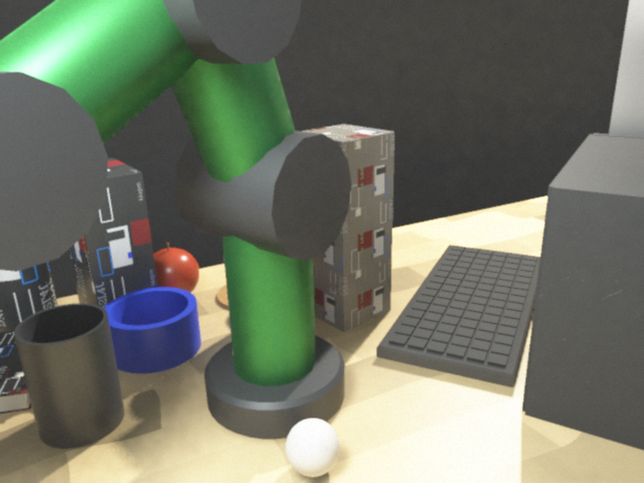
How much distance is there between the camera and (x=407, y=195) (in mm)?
1310

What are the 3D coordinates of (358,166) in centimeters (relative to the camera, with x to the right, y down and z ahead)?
(3.6, -7.4, 55.6)

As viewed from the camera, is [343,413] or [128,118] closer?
[128,118]

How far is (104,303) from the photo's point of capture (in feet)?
1.927

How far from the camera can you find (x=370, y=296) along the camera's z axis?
62.0cm

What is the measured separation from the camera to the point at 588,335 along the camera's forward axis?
42.3 centimetres

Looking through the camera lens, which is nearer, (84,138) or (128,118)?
(84,138)

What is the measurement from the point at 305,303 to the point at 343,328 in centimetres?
16.4

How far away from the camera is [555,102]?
1.444 m

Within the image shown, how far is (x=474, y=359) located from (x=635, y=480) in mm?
158

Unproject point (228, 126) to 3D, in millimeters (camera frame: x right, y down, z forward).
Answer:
(-60, -75, 366)

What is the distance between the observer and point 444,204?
137.2 centimetres

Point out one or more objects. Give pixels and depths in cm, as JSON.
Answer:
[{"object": "mug", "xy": [70, 374], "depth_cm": 42.6}, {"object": "keyboard", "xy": [468, 316], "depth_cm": 59.8}, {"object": "ball", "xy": [312, 447], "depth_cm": 39.3}]

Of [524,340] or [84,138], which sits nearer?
[84,138]

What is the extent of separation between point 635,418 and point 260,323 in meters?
0.293

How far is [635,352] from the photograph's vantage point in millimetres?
409

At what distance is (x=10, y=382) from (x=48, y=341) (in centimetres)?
7.0

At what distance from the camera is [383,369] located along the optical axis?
1.765 feet
